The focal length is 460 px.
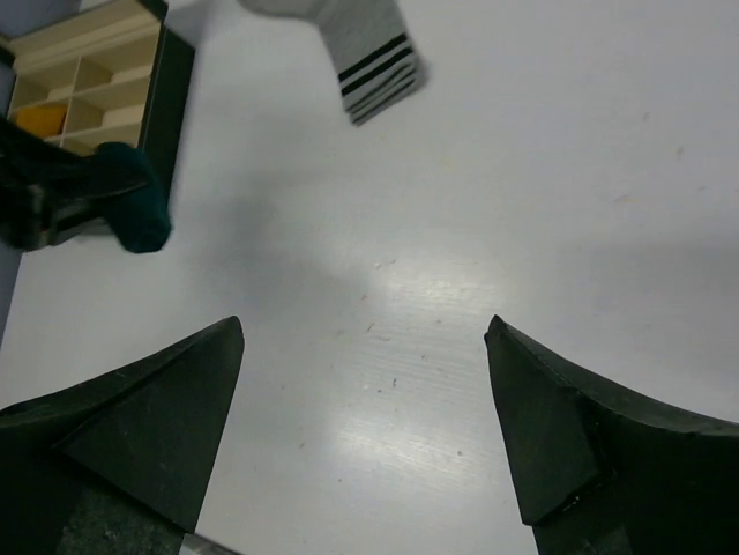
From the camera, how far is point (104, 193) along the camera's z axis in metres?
0.364

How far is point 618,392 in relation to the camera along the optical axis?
0.088m

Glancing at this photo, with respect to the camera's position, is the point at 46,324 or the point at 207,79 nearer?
the point at 207,79

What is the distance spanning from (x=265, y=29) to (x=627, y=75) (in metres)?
0.396

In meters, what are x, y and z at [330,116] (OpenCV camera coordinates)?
(-0.049, -0.161, 0.460)

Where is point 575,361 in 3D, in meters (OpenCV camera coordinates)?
(0.140, 0.061, 0.322)

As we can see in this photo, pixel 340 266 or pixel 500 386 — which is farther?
pixel 340 266

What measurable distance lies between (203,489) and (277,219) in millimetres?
371

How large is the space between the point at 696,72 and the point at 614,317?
184mm

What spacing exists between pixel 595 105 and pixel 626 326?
0.169 metres

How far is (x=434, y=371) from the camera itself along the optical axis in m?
0.367

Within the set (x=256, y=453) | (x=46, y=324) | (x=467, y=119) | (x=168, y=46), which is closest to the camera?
(x=467, y=119)

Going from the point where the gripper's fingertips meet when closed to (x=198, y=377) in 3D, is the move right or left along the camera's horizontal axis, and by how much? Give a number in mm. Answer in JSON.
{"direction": "left", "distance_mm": 41}

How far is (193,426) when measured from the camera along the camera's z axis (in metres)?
0.112

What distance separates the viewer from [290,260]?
17.76 inches

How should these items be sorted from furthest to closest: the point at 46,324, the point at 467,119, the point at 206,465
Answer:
1. the point at 46,324
2. the point at 467,119
3. the point at 206,465

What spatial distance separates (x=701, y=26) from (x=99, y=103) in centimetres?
69.0

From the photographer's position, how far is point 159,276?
536 mm

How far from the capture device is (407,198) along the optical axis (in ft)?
1.327

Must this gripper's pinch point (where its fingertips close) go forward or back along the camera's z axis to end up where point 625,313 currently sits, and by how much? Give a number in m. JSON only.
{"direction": "forward", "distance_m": 0.164}

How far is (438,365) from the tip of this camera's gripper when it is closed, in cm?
23.0

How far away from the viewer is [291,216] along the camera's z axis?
0.460m

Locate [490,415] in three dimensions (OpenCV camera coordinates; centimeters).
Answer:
(8.4, 10.6, 34.2)

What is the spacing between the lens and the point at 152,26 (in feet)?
1.777

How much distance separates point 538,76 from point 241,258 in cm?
33.1

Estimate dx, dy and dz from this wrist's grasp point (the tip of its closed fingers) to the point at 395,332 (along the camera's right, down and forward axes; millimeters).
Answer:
(19, 30, 239)

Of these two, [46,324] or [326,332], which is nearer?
[326,332]
